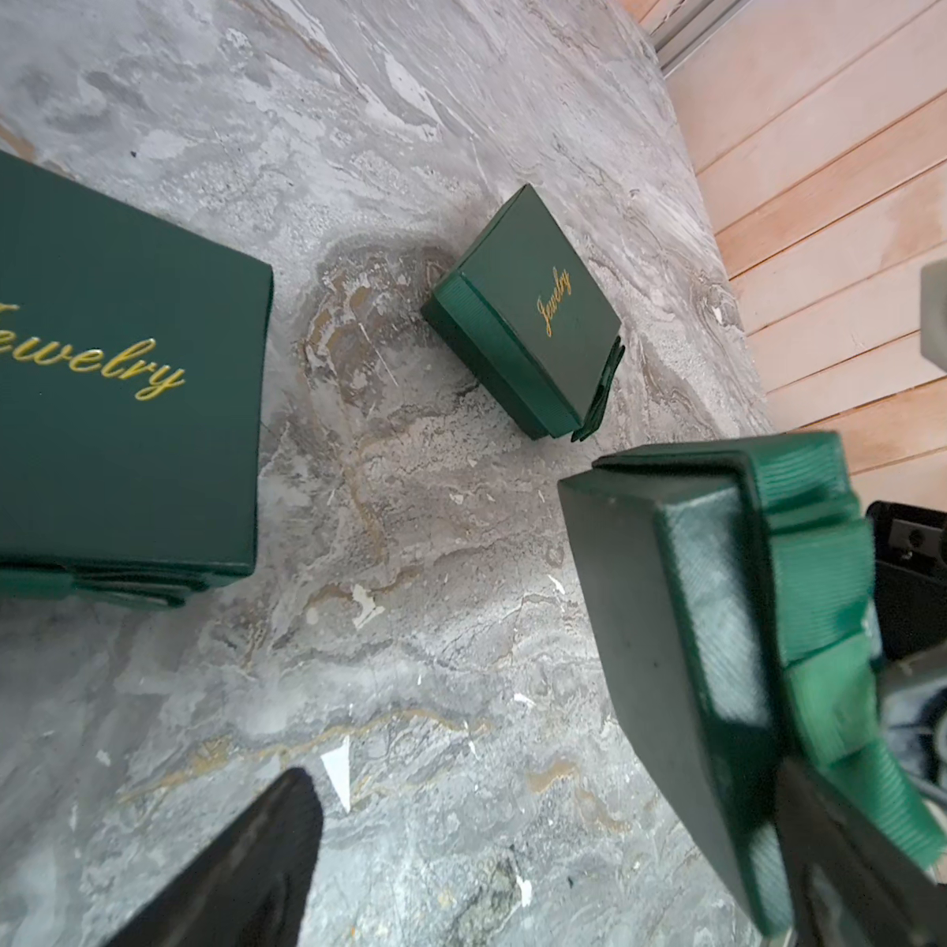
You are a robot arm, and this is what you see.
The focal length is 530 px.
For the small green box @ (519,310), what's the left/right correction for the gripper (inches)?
Just about 0.4 in left.

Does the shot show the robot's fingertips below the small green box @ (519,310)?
Yes.

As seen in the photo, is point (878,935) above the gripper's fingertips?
No.

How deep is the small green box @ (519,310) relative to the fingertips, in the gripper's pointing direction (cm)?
17.6 cm from the fingertips.

